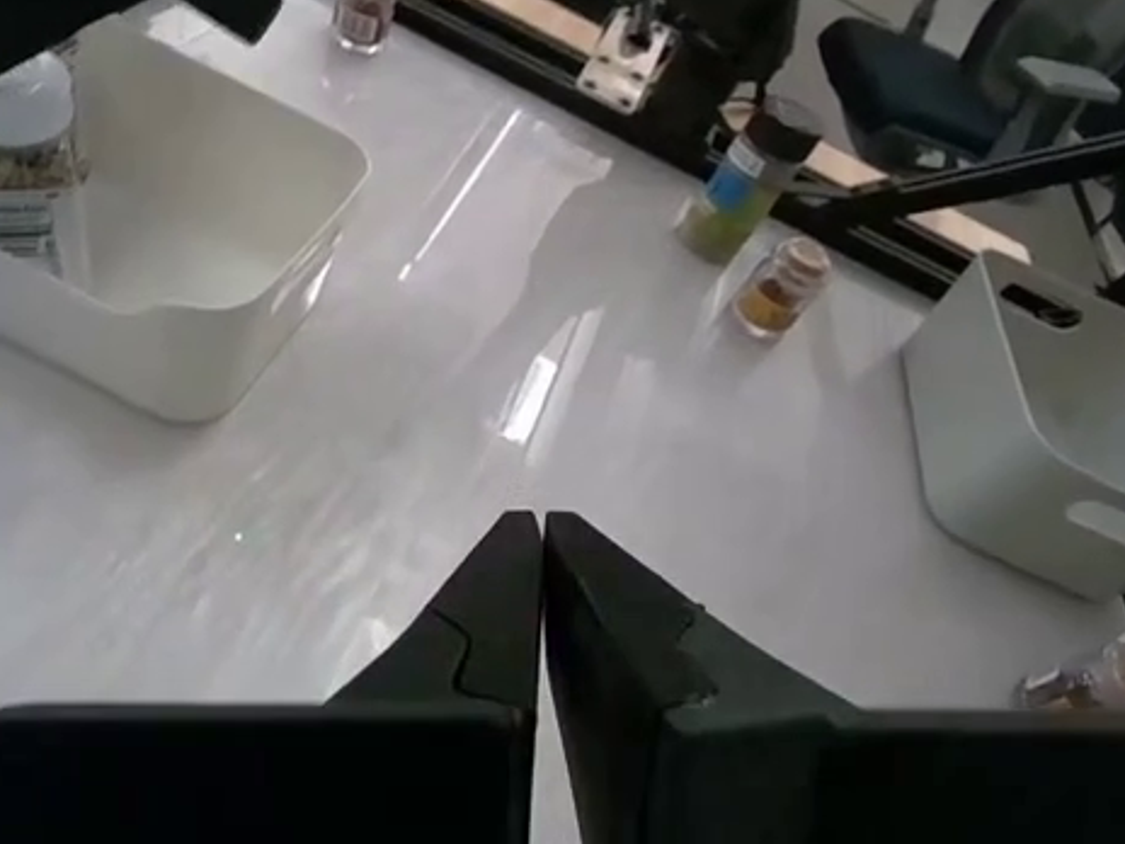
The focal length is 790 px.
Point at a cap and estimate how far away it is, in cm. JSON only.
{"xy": [784, 129], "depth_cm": 46.7}
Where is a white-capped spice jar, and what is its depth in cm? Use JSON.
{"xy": [8, 117], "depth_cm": 27.0}
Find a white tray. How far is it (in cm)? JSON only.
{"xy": [221, 187], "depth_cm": 38.5}
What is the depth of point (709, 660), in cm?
6.4
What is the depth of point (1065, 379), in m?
0.53
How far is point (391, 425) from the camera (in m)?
0.37
